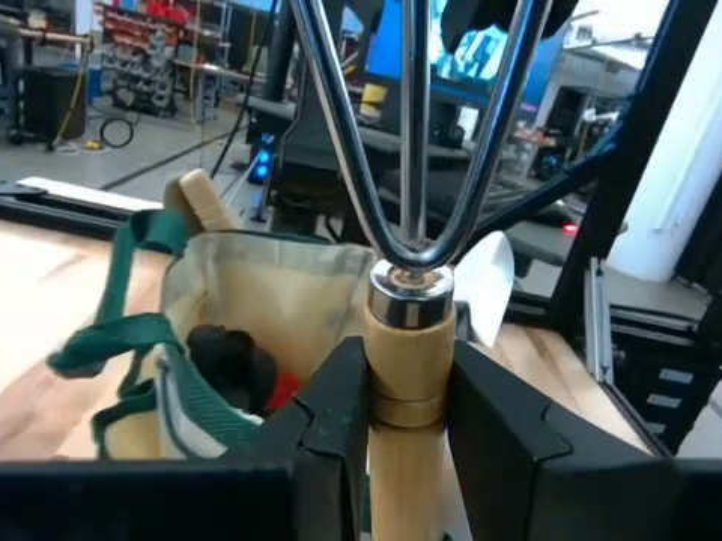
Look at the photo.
<question>The surface at (336, 172) or the surface at (140, 441), which one's closer?</question>
<answer>the surface at (140, 441)</answer>
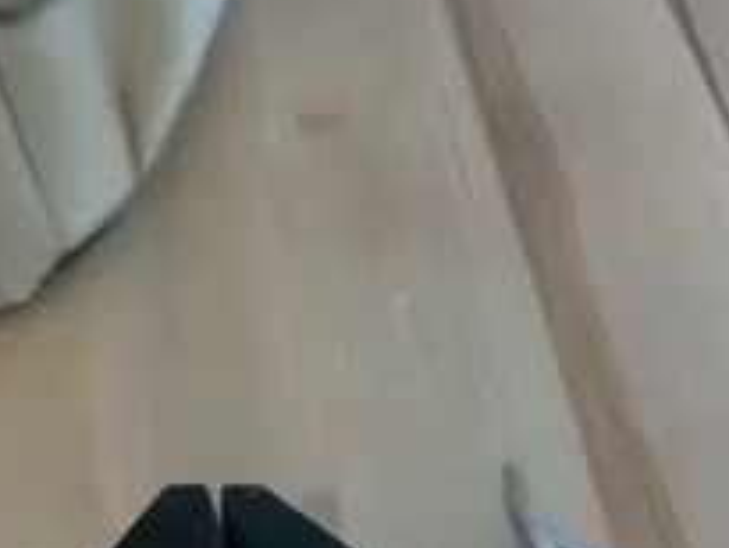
<question>The surface at (325, 83) or the surface at (385, 403), which one's closer?</question>
<answer>the surface at (385, 403)</answer>
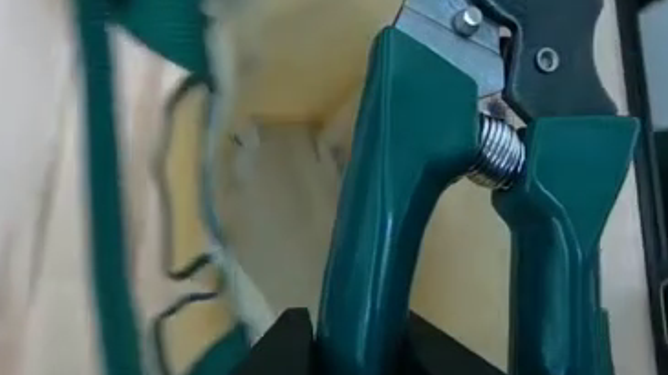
<question>The surface at (548, 370) or the surface at (253, 213), which one's closer?</question>
<answer>the surface at (548, 370)</answer>
